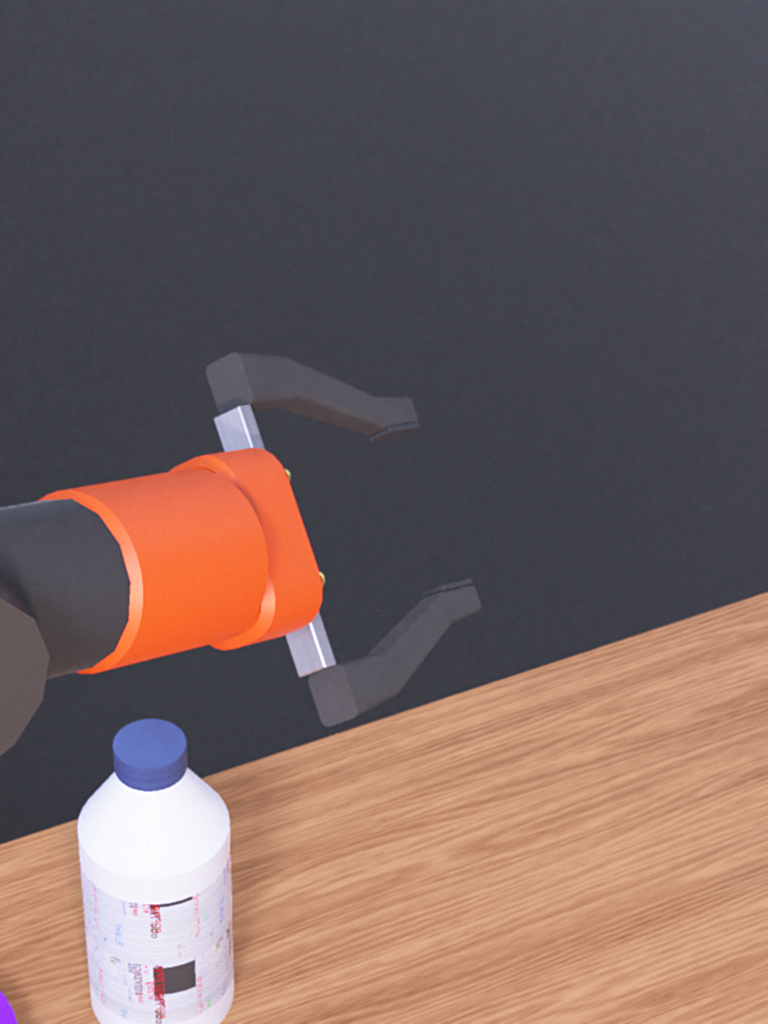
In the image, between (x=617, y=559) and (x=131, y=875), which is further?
(x=617, y=559)

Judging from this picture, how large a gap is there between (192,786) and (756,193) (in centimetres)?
204.1

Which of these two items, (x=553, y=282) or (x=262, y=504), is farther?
(x=553, y=282)

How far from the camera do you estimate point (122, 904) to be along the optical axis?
1.04 metres

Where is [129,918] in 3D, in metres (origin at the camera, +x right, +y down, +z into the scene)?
(-0.106, 0.170, 1.047)

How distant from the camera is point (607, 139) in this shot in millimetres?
3049

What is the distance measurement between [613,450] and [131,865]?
1560mm

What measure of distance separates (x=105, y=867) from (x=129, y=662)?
0.33 m

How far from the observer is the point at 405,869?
1.18 metres

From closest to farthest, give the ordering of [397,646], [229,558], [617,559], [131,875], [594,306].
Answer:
[229,558], [397,646], [131,875], [617,559], [594,306]

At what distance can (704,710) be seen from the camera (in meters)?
1.28

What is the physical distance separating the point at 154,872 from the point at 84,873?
40 millimetres

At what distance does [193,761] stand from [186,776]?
113.5 centimetres

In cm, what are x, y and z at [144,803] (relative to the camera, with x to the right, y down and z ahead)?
(-9.8, 12.0, 102.8)

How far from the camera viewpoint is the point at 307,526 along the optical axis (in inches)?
95.73

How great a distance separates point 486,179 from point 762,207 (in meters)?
0.33

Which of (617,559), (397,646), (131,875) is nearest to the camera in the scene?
(397,646)

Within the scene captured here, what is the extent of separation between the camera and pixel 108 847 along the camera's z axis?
3.394 feet

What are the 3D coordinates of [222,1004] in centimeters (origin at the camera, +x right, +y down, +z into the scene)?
(-7.1, 21.7, 110.2)

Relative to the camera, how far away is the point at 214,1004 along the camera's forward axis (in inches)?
43.12

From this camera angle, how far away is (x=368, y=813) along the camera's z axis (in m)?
1.21

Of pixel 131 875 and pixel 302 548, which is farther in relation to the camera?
pixel 131 875

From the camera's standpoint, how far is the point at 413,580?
236.9 centimetres
